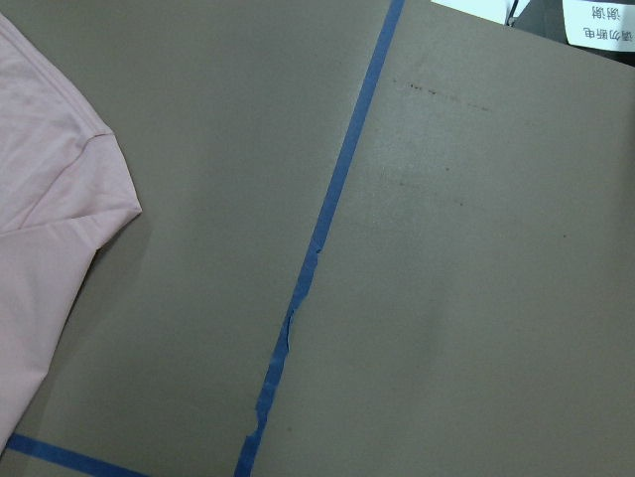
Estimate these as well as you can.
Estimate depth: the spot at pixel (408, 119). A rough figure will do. About 35cm.
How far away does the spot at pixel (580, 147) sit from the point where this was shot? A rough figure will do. About 36cm.
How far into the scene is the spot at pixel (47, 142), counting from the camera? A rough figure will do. About 33cm.
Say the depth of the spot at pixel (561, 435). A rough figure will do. About 32cm.
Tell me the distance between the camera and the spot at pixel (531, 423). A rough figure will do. About 32cm.
